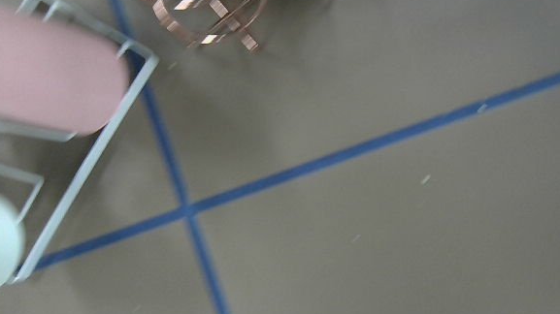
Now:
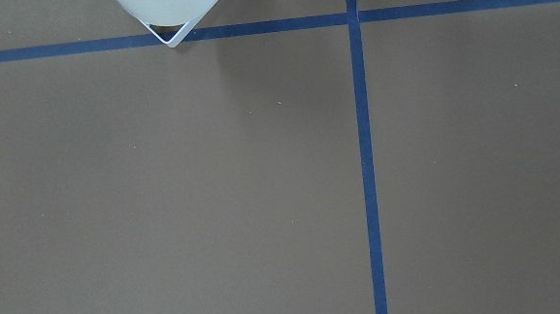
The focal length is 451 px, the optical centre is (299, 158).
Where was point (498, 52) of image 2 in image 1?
[329, 211]
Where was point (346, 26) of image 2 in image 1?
[184, 220]
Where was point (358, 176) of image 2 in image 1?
out of view
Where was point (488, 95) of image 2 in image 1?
[330, 254]
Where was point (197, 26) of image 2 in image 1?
[44, 253]
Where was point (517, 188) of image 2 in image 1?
out of view
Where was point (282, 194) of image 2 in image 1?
out of view
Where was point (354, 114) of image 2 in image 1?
[209, 303]
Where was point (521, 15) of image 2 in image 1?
[342, 171]
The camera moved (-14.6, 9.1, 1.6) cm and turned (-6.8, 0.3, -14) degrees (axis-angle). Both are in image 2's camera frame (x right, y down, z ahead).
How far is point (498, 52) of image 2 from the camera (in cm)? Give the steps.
Match in image 1: (329, 211)
Lens distortion: small
With the camera's turn undone = (329, 211) rotated by (6.8, -0.3, 14) degrees = (319, 163)
Shift in x = 319 - 498 = -179 px
Pixels from centre = 319 - 299 = 20 px
Depth = (focal length * move right - pixels from centre * move ahead) / shift = (451 * (-14.6) - 20 * 1.6) / (-179) = (-6584.6 - 32) / (-179) = -6616.6 / (-179) = 37.0 cm
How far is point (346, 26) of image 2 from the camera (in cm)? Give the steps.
Match in image 1: (184, 220)
Lens distortion: small
With the camera's turn undone = (184, 220) rotated by (6.8, -0.3, 14) degrees = (177, 137)
Shift in x = 177 - 346 = -169 px
Pixels from centre = 177 - 299 = -122 px
Depth = (focal length * move right - pixels from centre * move ahead) / shift = (451 * (-14.6) - (-122) * 1.6) / (-169) = (-6584.6 - (-195.2)) / (-169) = -6389.4 / (-169) = 37.8 cm
